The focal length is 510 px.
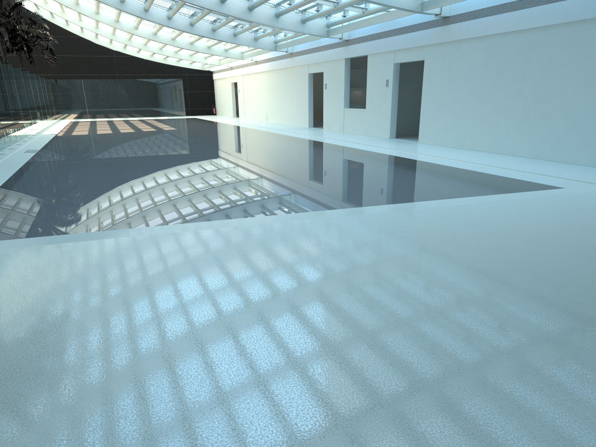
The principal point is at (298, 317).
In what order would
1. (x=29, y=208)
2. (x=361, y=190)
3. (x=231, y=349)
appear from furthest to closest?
1. (x=361, y=190)
2. (x=29, y=208)
3. (x=231, y=349)

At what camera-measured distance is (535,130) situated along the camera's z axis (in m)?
11.2

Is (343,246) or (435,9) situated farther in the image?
(435,9)

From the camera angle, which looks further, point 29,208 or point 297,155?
point 297,155

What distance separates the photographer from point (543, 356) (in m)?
2.87

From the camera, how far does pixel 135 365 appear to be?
9.33ft

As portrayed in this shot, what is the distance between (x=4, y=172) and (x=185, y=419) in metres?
10.8

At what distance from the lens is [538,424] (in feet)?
7.50

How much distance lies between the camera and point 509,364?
2791 millimetres

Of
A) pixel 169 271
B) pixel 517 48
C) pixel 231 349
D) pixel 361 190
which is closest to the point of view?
pixel 231 349

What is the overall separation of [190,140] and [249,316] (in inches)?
644

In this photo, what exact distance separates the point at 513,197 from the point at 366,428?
6.27 metres

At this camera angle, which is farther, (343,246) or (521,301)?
(343,246)

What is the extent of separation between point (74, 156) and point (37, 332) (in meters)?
12.2

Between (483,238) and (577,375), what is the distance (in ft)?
9.24

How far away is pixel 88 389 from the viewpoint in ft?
8.60

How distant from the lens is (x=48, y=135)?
21.7 meters

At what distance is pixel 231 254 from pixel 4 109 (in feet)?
52.6

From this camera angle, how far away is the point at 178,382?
8.77 feet

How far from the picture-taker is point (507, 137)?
11997 millimetres

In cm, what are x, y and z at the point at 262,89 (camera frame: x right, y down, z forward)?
(-201, -1304, 2895)

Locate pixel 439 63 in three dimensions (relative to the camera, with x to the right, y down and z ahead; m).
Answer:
(3.88, -6.99, 13.95)

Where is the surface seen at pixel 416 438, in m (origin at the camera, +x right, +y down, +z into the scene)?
(0.51, 0.52, 2.20)
